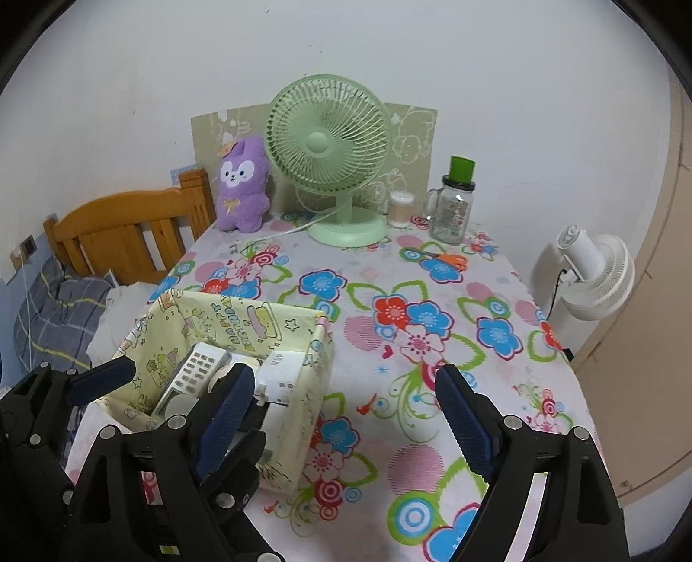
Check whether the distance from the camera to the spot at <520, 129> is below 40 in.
Yes
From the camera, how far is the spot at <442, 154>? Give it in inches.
Around 21.4 in
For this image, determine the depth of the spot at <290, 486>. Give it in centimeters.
Around 16.5 cm
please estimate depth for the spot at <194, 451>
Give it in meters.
Around 0.060 m
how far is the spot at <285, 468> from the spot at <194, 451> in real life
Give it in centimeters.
Around 10.8 cm
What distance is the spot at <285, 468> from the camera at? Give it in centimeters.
Around 14.5 cm
